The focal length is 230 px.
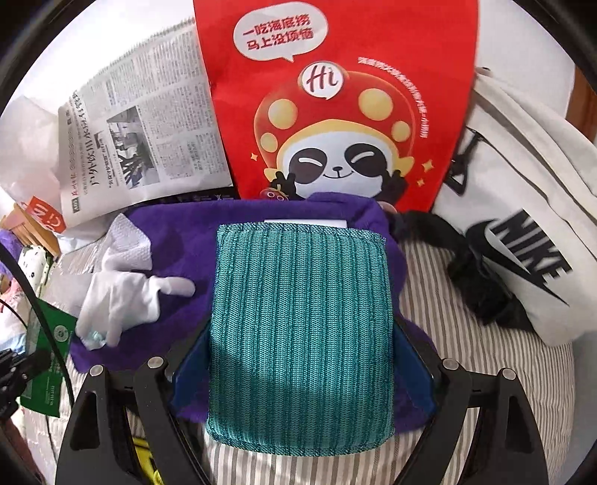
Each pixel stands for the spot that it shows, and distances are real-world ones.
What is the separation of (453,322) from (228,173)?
11.00 inches

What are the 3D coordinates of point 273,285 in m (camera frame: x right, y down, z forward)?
(-0.014, 0.015, 0.104)

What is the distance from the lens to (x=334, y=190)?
8.91 inches

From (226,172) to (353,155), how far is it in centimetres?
13.6

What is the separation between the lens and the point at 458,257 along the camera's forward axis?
19.6 cm

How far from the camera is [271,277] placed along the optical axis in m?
0.106

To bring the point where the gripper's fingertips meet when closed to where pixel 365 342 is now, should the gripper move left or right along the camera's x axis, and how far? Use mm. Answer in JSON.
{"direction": "right", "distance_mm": 27}

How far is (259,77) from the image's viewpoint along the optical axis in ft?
0.486

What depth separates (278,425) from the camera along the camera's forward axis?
0.078 meters

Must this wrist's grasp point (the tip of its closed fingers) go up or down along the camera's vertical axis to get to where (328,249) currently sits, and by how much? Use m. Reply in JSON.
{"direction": "up", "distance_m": 0.038}

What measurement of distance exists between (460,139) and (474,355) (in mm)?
205

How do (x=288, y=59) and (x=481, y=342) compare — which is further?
(x=481, y=342)

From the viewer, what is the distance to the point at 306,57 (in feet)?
0.429

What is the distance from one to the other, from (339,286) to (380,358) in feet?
0.129

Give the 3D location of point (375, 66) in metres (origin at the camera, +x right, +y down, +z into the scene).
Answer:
(0.056, -0.145, 0.128)

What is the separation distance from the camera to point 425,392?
0.205 feet

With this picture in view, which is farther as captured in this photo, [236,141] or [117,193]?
[117,193]

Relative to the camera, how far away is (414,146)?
0.572ft

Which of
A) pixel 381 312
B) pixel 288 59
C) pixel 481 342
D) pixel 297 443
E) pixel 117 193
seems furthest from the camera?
pixel 117 193

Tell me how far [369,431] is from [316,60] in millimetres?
237

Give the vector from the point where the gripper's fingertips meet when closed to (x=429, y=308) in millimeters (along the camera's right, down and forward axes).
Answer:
(120, 17, 63)

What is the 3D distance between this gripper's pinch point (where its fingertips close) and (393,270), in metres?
0.096

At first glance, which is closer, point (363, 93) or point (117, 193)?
point (363, 93)

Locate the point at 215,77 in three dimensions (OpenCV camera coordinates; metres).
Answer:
(-0.078, -0.155, 0.148)

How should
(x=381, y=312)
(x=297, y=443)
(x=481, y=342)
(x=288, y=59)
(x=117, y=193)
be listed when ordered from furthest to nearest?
(x=117, y=193)
(x=481, y=342)
(x=288, y=59)
(x=381, y=312)
(x=297, y=443)

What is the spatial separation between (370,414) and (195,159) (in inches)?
10.41

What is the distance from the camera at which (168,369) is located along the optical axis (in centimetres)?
6.5
